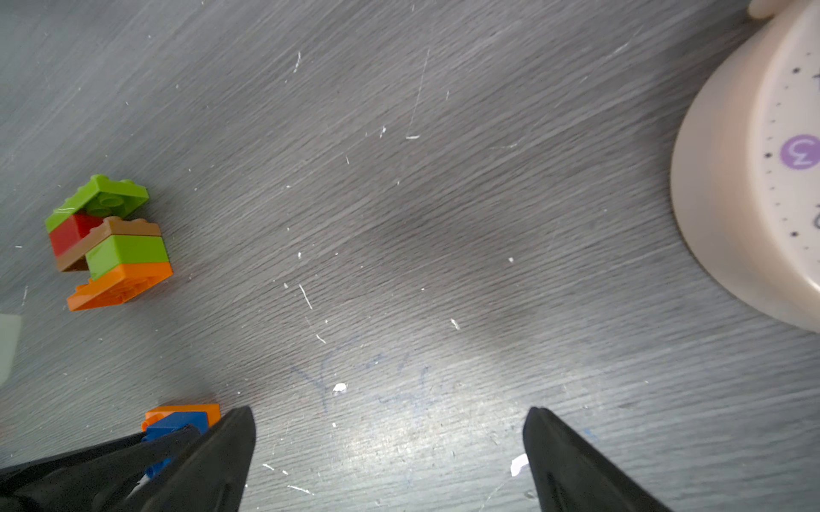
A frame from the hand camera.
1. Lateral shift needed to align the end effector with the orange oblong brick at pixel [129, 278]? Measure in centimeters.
About 18.1 cm left, I think.
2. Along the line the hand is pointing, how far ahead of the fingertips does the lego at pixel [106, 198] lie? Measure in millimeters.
132 mm more.
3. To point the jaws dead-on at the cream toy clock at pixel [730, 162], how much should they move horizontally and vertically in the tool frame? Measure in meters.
The gripper should go 0.112 m right and 0.071 m up.
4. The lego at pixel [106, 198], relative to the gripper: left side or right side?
The answer is left.
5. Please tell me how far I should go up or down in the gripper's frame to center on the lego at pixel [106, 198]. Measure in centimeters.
The up/down move of the end effector in its own frame that lines it up with the lego at pixel [106, 198] is 3.3 cm up.
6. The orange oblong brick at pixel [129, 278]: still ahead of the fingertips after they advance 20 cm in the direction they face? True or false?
False.
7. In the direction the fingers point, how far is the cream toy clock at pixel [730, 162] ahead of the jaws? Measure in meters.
I'd say 0.039 m.
